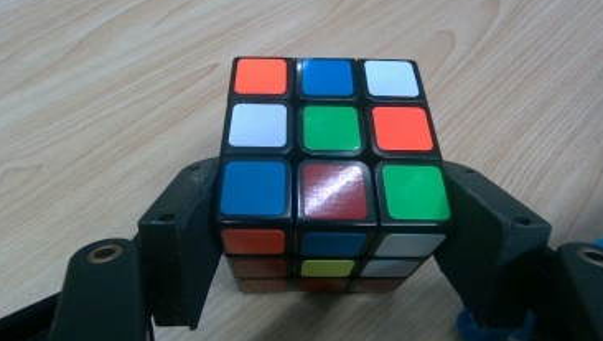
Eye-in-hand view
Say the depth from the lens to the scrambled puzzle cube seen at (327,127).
The scrambled puzzle cube seen at (327,127) sits 3.4 in from the camera.

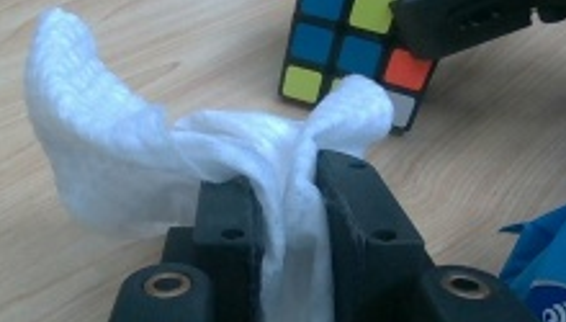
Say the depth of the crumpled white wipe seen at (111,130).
The crumpled white wipe seen at (111,130) sits 4.2 in from the camera.

